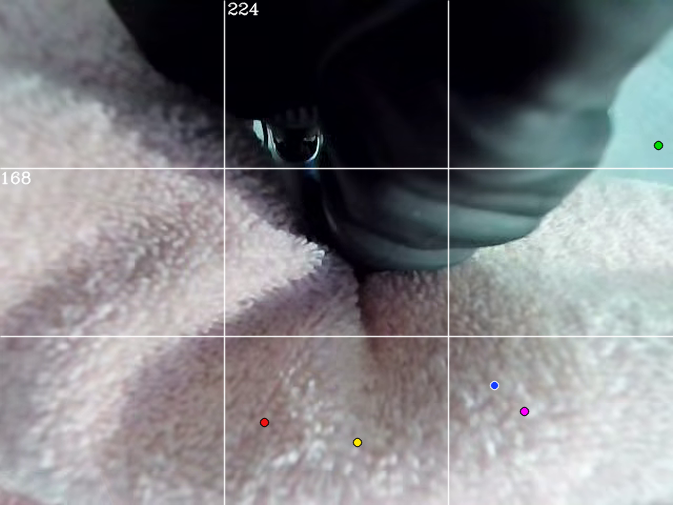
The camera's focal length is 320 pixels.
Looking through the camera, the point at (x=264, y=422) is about 7 cm away.
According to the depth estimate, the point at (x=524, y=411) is 7 cm from the camera.
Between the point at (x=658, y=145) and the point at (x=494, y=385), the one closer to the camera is the point at (x=494, y=385).
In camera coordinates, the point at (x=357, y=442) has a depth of 6 cm.
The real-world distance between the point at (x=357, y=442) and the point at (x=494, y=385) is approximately 3 cm.
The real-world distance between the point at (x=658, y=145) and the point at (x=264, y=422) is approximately 20 cm.
